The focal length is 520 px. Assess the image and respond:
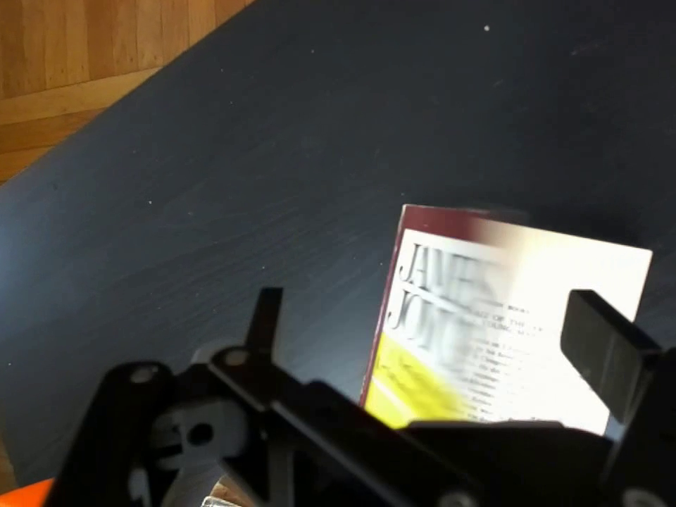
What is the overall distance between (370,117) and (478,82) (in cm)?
5.5

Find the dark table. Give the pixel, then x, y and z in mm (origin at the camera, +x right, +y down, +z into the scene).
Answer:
(153, 247), at (-112, -4, 308)

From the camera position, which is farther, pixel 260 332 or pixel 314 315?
pixel 314 315

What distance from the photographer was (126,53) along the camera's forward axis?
861mm

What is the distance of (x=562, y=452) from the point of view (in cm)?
9.0

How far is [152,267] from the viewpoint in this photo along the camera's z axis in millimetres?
309

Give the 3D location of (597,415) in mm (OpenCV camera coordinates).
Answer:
(110, 69, 223)

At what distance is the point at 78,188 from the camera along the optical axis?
32.6cm

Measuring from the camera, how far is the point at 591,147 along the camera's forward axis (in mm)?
235

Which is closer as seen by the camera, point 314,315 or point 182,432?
point 182,432

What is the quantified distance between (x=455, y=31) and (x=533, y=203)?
0.300ft

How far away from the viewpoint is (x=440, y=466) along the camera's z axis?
7.4 cm

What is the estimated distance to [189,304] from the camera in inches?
11.84

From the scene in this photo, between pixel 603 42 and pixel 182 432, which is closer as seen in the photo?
pixel 182 432

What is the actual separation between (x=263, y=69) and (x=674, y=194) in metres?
0.209

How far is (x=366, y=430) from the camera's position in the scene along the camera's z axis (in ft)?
0.279

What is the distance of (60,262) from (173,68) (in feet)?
0.475

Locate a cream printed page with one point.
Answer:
(539, 282)

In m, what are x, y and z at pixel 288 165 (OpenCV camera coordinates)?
(-0.027, -0.048, 0.281)
